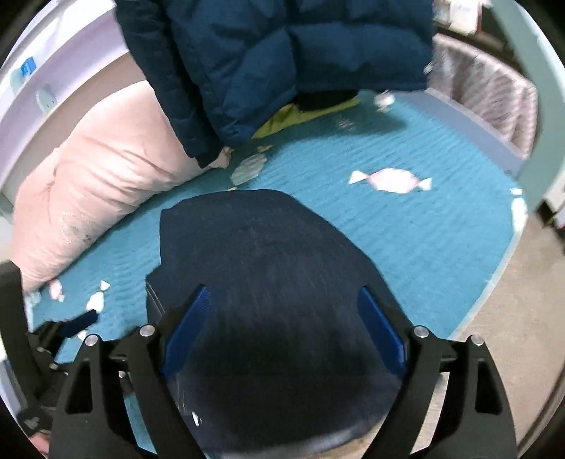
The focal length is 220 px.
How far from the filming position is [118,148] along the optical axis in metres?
0.315

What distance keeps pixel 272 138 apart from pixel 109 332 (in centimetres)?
49.4

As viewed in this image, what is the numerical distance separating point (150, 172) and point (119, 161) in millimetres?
73

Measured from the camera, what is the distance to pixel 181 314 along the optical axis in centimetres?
8.2

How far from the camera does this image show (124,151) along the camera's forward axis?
12.63 inches

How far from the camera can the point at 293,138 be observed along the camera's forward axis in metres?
0.363

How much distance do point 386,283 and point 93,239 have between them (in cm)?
60.9

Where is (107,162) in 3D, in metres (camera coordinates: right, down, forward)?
(-0.342, -0.133, 0.317)

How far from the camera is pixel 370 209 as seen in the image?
25.5cm

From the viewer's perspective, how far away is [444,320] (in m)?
0.166

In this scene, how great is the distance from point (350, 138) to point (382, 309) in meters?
0.326

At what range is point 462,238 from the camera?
20.4cm

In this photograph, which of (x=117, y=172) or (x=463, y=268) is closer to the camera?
(x=463, y=268)

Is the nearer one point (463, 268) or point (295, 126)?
point (463, 268)

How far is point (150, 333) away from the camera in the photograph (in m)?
0.066

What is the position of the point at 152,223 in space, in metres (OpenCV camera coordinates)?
(-0.283, -0.014, 0.428)

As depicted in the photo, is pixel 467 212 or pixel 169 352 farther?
pixel 467 212
